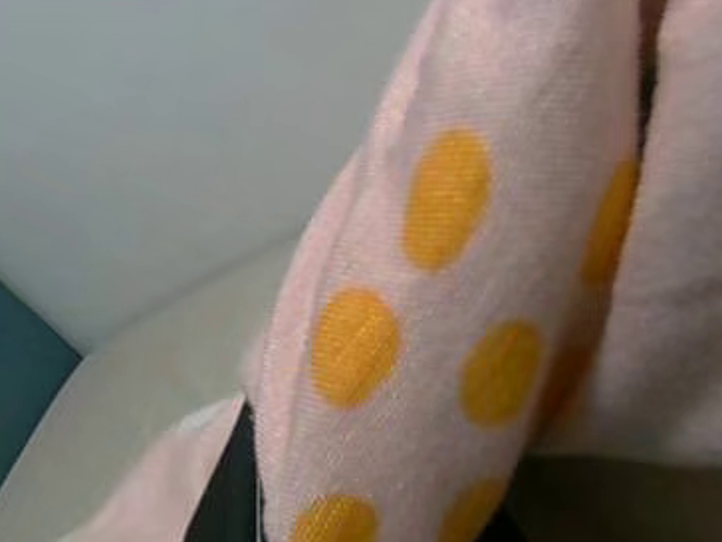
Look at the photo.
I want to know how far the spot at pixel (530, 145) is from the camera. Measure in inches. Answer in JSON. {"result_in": 2}
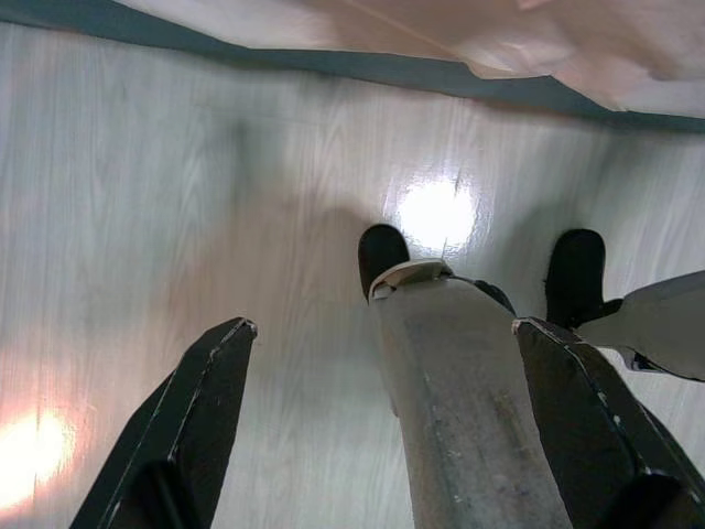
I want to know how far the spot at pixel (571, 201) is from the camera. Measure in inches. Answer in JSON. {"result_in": 24}
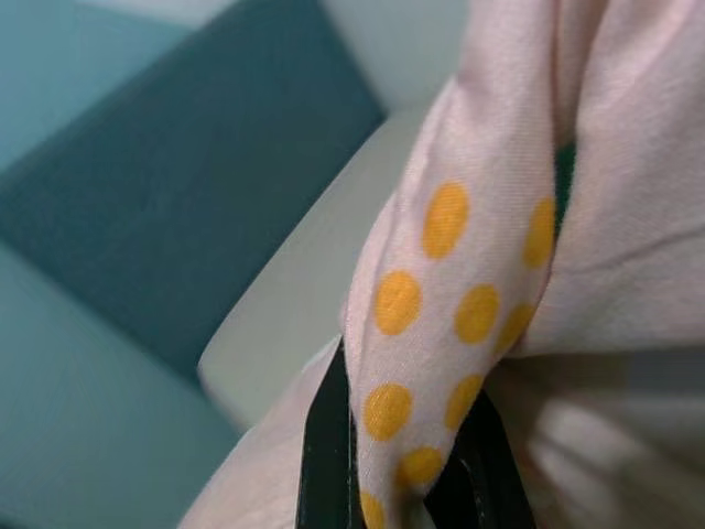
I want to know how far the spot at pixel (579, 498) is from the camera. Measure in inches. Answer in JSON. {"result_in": 3}
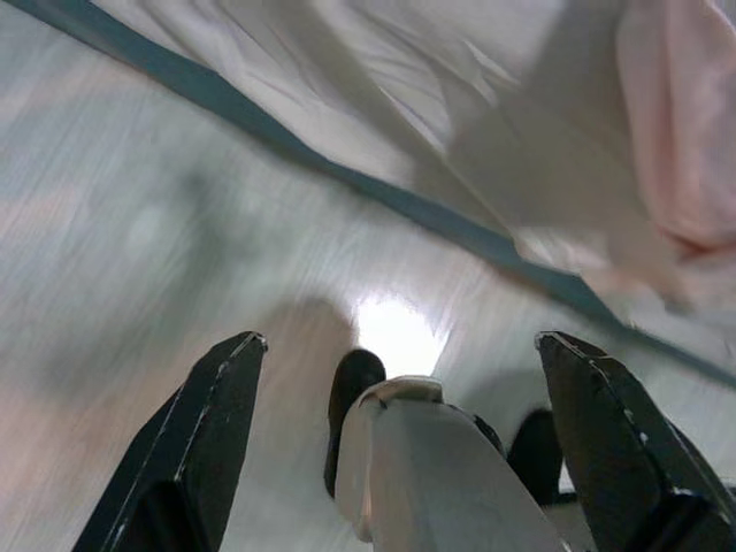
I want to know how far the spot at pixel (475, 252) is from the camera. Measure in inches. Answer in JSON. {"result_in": 25}
